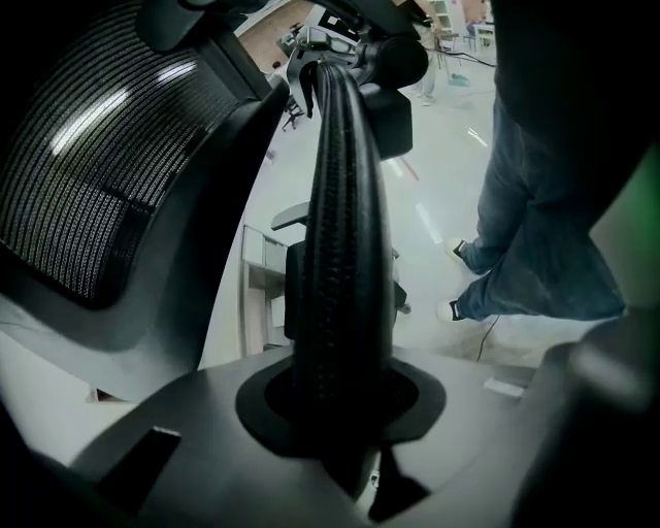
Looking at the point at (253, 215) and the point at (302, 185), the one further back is the point at (253, 215).
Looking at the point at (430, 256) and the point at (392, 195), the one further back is the point at (392, 195).
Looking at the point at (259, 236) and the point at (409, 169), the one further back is the point at (409, 169).
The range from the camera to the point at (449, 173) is 97.1 cm.
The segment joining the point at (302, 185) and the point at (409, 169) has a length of 116.9 cm.
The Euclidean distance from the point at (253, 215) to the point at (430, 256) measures 225.1 cm.
